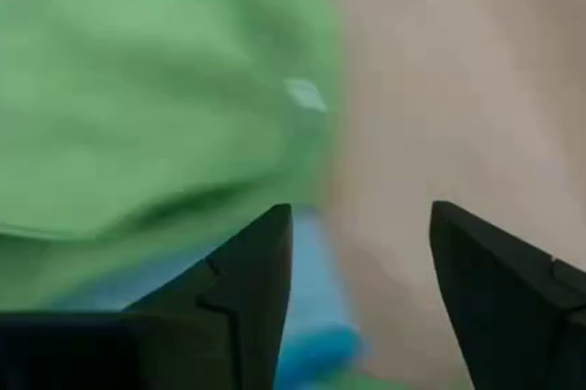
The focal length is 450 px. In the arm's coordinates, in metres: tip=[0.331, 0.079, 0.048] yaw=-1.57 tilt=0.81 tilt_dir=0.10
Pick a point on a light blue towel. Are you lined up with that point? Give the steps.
Light blue towel: pixel (320, 336)
Where the gripper would land if it went straight down: (364, 264)
Error right in the picture ≈ -0.015 m
Error up in the picture ≈ -0.025 m
Picture right, in the arm's axes = (cos(yaw), sin(yaw)) = (cos(-1.57), sin(-1.57)) = (0.001, -1.000)
Picture up, in the arm's axes = (-sin(yaw), cos(yaw)) = (1.000, 0.001)
Move = error right × picture right + error up × picture up = -0.015 × (0.001, -1.000) + (-0.025) × (1.000, 0.001) = (-0.025, 0.015) m
Goal = tip + move = (0.331, 0.079) + (-0.025, 0.015) = (0.306, 0.094) m
Distance to move = √((-0.025)² + 0.015²) = 0.029 m
Lined up (within 0.02 m)? 0.029 ≥ 0.02, so no
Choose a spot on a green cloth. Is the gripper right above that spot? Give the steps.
Green cloth: pixel (117, 24)
Where the gripper would land if it went straight down: (364, 264)
Error right in the picture ≈ -0.117 m
Error up in the picture ≈ 0.117 m
Picture right, in the arm's axes = (cos(yaw), sin(yaw)) = (cos(-1.57), sin(-1.57)) = (0.001, -1.000)
Picture up, in the arm's axes = (-sin(yaw), cos(yaw)) = (1.000, 0.001)
Move = error right × picture right + error up × picture up = -0.117 × (0.001, -1.000) + 0.117 × (1.000, 0.001) = (0.117, 0.117) m
Goal = tip + move = (0.331, 0.079) + (0.117, 0.117) = (0.448, 0.196) m
Distance to move = √(0.117² + 0.117²) = 0.165 m
Lined up (within 0.02 m)? 0.165 ≥ 0.02, so no
